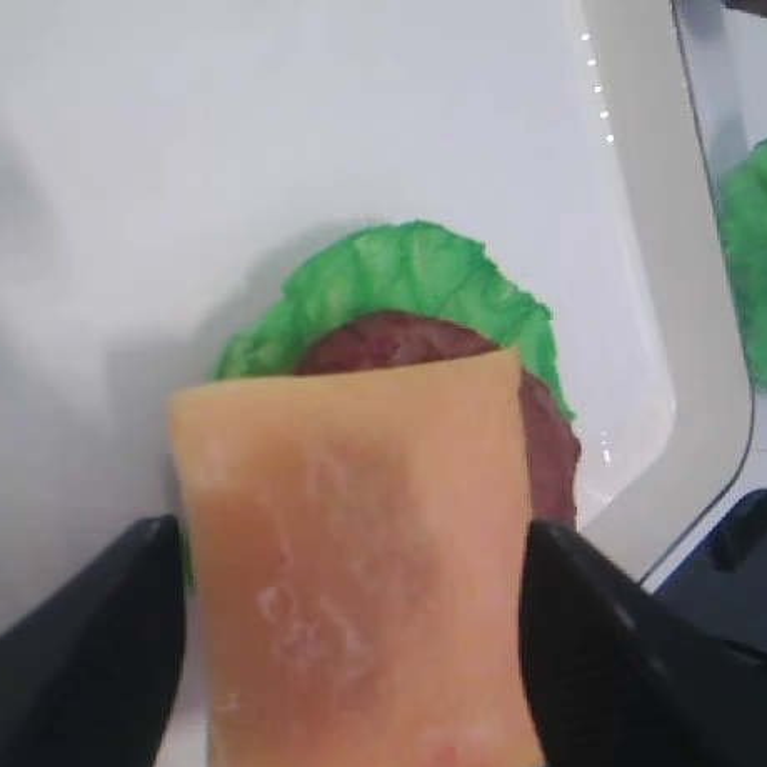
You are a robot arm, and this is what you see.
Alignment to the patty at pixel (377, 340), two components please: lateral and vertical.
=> 0.5 centimetres to the right and 1.5 centimetres up.
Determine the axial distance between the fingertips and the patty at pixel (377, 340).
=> About 5.1 centimetres.
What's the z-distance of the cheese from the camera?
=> About 14.5 centimetres.
